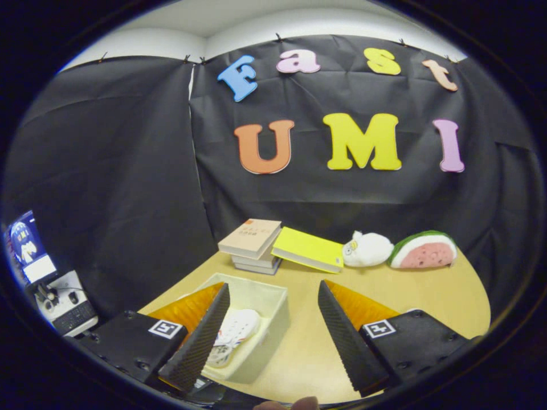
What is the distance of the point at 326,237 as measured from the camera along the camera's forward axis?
0.926 meters

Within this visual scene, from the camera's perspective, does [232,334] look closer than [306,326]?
Yes

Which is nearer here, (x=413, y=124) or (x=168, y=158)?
(x=413, y=124)

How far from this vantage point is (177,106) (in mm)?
873

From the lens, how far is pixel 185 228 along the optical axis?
1.007 m

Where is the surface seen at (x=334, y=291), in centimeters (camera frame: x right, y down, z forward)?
(4.6, 7.5, 11.9)

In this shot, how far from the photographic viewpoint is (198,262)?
3.543 feet

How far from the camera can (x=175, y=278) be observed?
0.920 meters

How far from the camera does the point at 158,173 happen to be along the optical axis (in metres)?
0.853

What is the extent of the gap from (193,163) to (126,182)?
45.1cm

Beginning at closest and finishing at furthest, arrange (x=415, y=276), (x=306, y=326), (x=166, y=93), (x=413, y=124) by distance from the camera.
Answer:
(x=306, y=326)
(x=415, y=276)
(x=413, y=124)
(x=166, y=93)

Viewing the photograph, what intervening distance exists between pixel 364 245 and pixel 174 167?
105.2cm

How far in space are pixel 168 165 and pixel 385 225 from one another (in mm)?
1225

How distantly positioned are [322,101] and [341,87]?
143mm

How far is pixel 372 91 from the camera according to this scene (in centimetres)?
63.0

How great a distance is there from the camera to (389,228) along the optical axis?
31.23 inches

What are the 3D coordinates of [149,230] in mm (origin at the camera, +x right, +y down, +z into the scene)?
(-668, 152, 816)

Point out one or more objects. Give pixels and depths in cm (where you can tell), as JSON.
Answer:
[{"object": "white shoe", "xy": [236, 333], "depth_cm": 30.5}, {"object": "storage box", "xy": [258, 324], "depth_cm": 36.2}, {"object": "yellow book", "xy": [307, 249], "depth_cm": 63.2}, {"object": "watermelon-slice cushion", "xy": [424, 250], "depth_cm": 48.0}, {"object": "keyboard", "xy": [73, 318]}, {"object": "monitor", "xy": [28, 247]}]
